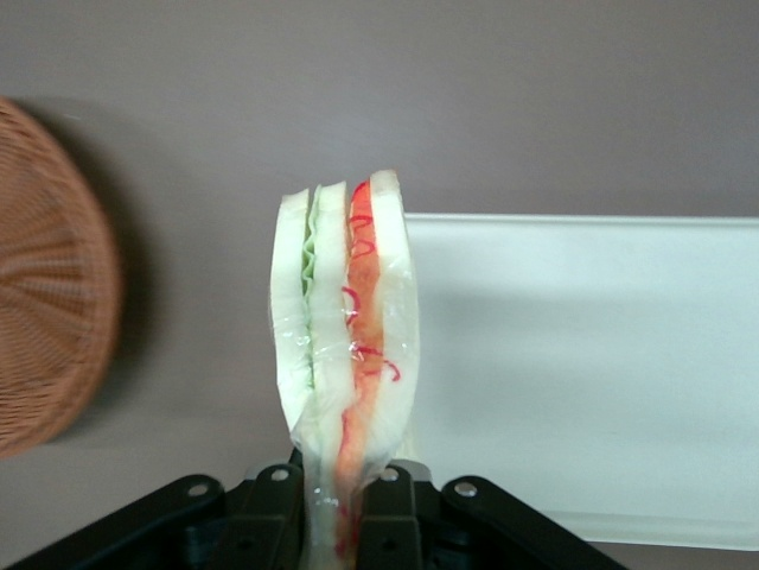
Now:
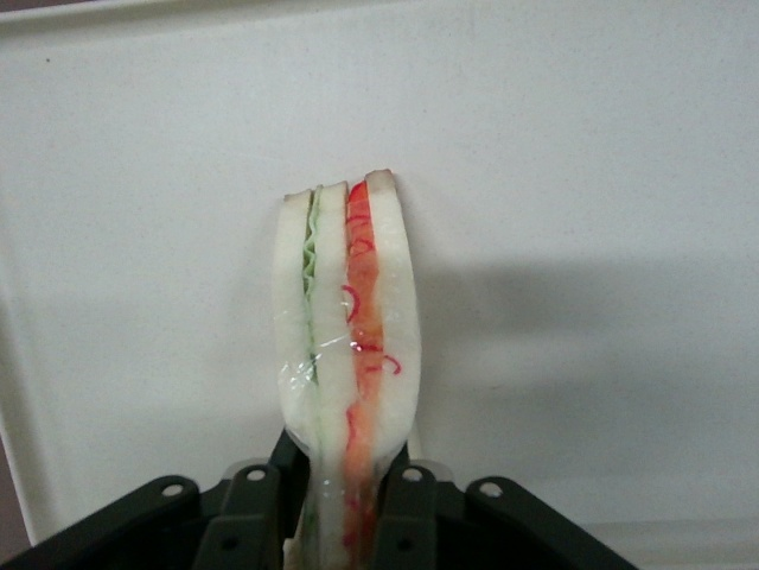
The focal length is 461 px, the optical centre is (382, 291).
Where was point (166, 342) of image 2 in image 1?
[429, 387]
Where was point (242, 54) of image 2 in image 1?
[506, 240]
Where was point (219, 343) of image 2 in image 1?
[461, 391]
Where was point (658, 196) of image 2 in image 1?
[720, 341]
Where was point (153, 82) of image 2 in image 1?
[454, 248]
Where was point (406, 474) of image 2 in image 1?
on the gripper
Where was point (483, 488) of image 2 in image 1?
on the gripper
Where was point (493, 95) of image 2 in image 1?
[639, 279]
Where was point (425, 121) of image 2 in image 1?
[600, 287]
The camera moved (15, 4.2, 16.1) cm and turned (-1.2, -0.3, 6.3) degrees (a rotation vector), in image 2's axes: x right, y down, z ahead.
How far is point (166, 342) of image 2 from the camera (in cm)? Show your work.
In image 1: (429, 387)
Lens distortion: small
With the camera's turn undone = (429, 387) rotated by (1.2, 0.3, -6.3) degrees = (441, 371)
Shift in x = 441 − 166 = 275 px
Pixels from centre = 441 − 382 = 59 px
Depth = (focal length × move right − pixels from centre × move ahead) ÷ shift = (461 × 15 − 59 × 16.1) ÷ 275 = (6915 − 949.9) ÷ 275 = 5965.1 ÷ 275 = 21.7 cm
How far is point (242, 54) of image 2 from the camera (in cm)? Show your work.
In image 1: (506, 240)
Lens distortion: small
With the camera's turn undone = (506, 240) rotated by (1.2, 0.3, -6.3) degrees = (502, 217)
Shift in x = 502 − 242 = 260 px
Pixels from centre = 502 − 382 = 120 px
Depth = (focal length × move right − pixels from centre × move ahead) ÷ shift = (461 × 15 − 120 × 16.1) ÷ 260 = (6915 − 1932) ÷ 260 = 4983 ÷ 260 = 19.2 cm
